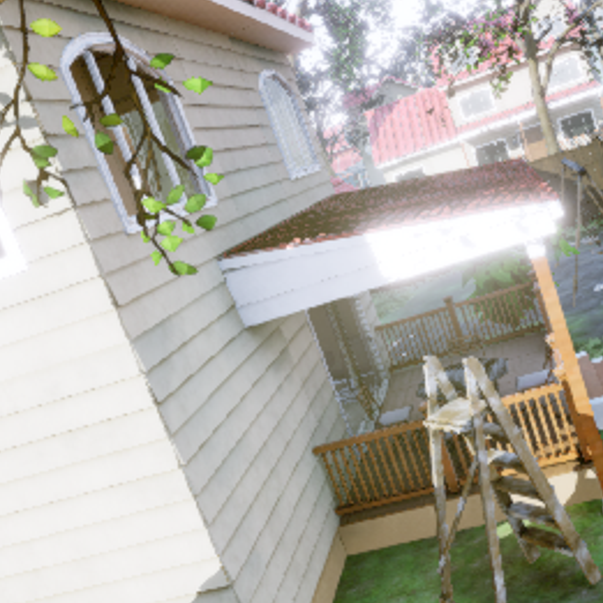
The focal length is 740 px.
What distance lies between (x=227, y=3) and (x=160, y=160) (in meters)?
5.37

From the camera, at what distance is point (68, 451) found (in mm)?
5712

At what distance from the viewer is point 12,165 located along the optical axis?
5.24m

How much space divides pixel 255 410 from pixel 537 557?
2.98m

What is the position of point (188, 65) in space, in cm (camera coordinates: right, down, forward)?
(-119, -253, 803)

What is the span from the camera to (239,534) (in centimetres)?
602

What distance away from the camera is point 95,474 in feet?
18.7

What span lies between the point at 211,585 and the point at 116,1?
5.09m

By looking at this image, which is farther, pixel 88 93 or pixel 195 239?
pixel 88 93

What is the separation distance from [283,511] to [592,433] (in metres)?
3.02

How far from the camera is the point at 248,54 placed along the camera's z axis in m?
10.3

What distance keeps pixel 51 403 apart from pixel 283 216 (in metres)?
4.65

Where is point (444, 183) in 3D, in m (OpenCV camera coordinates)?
(2.00, -1.63, 10.08)

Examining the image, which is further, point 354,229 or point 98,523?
point 354,229

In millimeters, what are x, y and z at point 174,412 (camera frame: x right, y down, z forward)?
(-929, 824, 5631)

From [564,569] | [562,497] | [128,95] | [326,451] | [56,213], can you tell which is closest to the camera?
[56,213]

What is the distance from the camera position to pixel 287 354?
8.28m

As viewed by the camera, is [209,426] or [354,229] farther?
[354,229]

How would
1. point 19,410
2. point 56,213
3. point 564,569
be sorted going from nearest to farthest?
point 56,213 < point 19,410 < point 564,569

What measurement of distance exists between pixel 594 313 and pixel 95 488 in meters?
10.2

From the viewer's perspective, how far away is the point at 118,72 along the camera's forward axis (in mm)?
9055

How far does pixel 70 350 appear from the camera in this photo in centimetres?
549

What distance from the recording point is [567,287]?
608 inches
